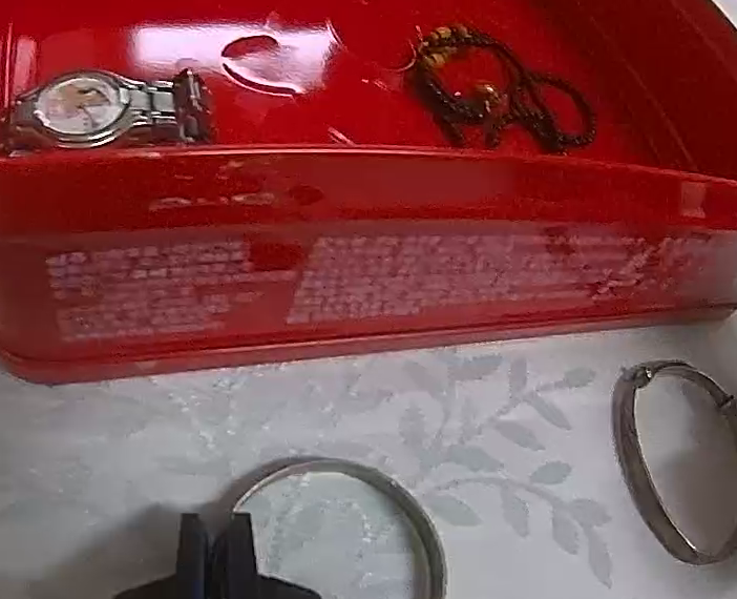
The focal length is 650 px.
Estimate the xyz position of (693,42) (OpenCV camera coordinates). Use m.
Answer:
(0.136, -0.104, 0.222)

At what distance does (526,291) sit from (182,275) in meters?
0.079

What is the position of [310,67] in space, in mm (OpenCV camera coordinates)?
(-16, -77, 206)

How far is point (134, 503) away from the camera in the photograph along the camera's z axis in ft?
0.385

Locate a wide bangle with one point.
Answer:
(421, 562)

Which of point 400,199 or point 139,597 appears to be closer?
point 139,597

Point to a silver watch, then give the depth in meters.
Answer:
(106, 110), 0.152 meters

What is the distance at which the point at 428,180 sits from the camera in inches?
3.99

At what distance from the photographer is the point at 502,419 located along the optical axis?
157 mm

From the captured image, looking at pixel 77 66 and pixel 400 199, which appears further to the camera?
pixel 77 66

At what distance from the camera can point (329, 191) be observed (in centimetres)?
9.7

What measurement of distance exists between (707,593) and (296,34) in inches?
8.66

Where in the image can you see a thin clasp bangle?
(683, 468)

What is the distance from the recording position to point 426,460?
0.145 meters

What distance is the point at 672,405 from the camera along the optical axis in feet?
0.598

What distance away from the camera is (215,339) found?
127 mm

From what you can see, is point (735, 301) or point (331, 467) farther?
point (735, 301)

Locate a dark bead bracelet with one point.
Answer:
(505, 95)

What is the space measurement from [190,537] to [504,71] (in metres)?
0.208

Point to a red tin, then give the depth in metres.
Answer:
(421,310), 0.140 metres

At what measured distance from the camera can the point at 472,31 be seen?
0.815ft

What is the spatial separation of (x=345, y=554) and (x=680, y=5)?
241 mm
